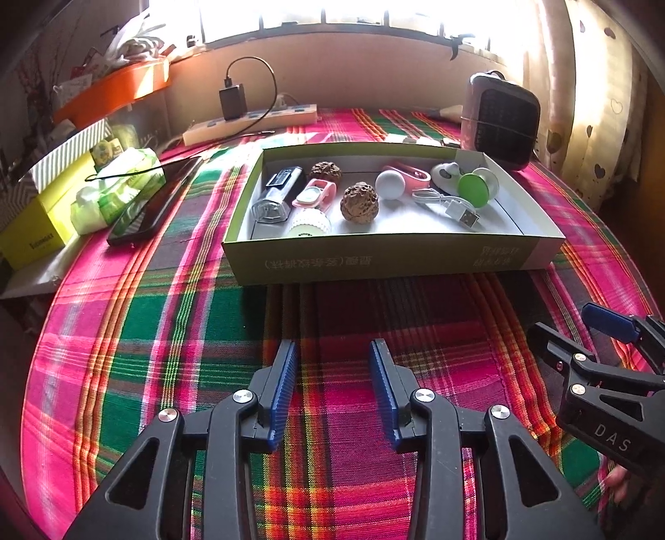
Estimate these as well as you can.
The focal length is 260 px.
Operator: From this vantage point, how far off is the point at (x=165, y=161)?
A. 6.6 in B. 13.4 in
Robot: B
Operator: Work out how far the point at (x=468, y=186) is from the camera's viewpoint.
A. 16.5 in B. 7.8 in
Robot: B
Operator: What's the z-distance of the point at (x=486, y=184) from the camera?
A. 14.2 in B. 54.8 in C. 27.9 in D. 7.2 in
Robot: D
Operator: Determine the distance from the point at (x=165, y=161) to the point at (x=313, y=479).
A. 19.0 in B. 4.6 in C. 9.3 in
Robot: A
